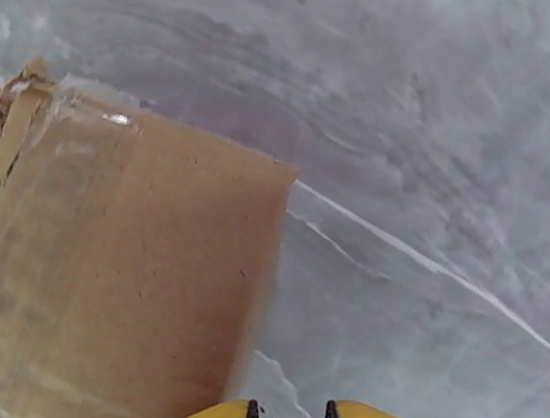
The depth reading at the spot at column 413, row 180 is 0.279 m.
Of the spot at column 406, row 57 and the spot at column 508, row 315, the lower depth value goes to the spot at column 508, row 315.
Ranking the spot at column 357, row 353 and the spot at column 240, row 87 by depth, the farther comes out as the spot at column 240, row 87.
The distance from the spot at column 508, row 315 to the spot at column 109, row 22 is 0.307 m.
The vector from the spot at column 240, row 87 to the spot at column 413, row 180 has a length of 0.115 m.
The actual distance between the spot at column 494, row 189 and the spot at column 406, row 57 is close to 0.099 m.
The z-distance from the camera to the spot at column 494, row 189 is 0.278 m.
